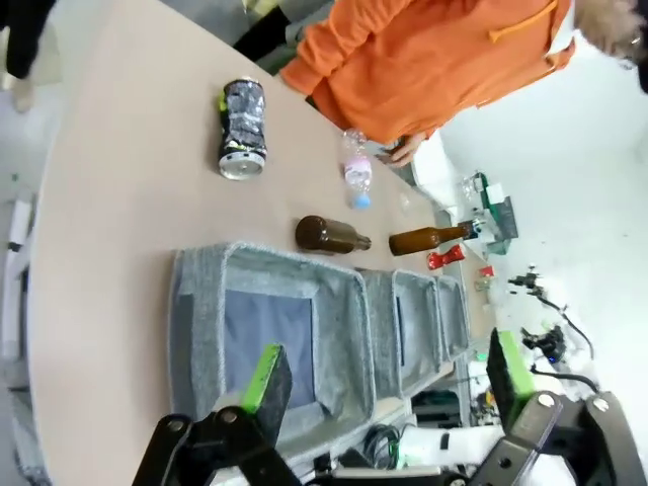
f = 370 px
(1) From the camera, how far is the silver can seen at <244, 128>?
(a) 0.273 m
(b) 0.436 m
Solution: (b)
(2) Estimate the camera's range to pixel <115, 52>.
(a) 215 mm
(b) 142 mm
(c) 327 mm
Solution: (c)
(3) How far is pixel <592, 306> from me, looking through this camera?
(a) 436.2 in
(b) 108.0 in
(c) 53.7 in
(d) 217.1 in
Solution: (b)
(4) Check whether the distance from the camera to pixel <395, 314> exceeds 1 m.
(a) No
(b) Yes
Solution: (a)
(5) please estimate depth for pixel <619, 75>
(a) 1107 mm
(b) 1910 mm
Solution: (b)
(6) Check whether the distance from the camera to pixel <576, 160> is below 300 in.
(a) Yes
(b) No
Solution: (a)
